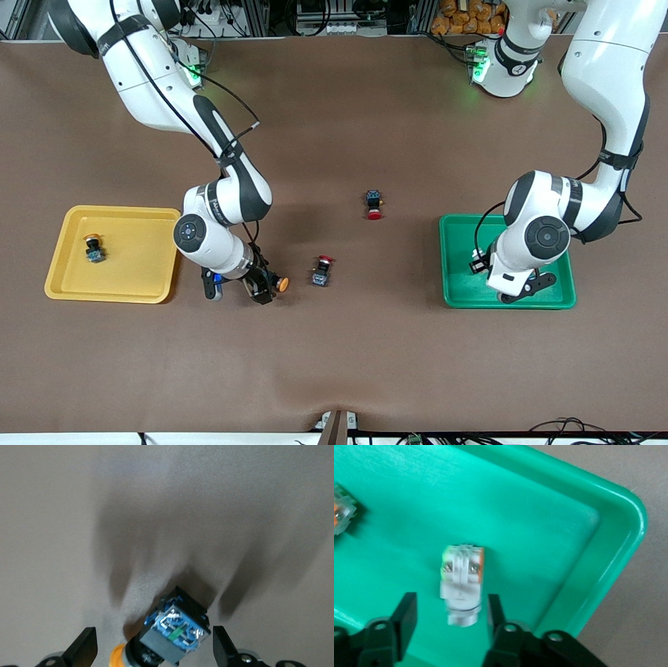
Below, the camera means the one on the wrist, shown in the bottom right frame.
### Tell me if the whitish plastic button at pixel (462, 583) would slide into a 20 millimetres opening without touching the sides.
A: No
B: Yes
A

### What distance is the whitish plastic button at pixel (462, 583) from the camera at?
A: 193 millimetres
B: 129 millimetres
A

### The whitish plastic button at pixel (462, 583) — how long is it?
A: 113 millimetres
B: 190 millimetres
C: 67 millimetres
C

